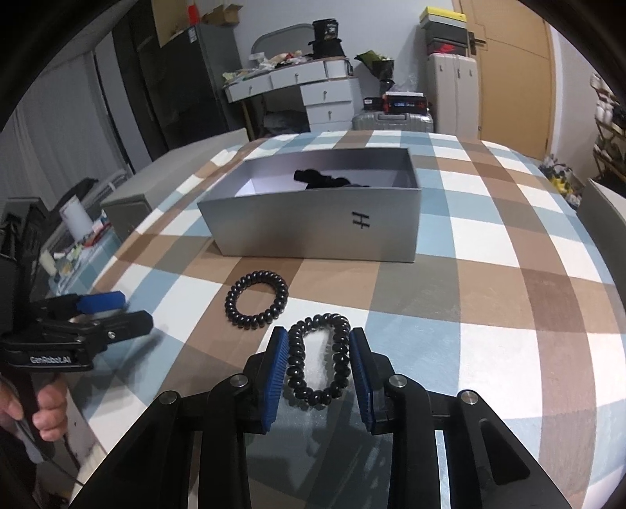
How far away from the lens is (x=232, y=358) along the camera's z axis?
5.84 inches

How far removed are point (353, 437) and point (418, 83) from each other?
2.07m

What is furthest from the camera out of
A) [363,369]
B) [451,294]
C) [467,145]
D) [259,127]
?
[259,127]

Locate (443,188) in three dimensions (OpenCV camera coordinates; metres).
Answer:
(0.151, -0.101, 0.255)

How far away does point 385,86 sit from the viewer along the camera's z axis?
1330 millimetres

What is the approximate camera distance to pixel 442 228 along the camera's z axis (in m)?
0.20

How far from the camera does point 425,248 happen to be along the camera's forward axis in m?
0.19

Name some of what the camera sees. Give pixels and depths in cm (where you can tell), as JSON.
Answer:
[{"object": "open silver box", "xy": [313, 231], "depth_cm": 18.1}, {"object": "black spiral coil bracelet", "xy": [301, 352]}]

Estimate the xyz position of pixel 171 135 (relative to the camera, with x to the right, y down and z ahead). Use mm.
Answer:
(-1486, -1370, 1795)

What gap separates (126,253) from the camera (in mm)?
292

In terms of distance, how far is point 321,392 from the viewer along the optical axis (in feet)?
0.38

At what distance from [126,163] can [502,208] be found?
140.22 inches

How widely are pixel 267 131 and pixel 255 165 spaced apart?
5.957 feet

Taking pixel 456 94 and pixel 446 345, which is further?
pixel 456 94

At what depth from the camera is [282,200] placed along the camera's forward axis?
0.544 feet

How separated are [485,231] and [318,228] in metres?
0.16

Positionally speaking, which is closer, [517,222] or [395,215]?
[395,215]

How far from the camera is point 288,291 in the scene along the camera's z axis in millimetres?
183
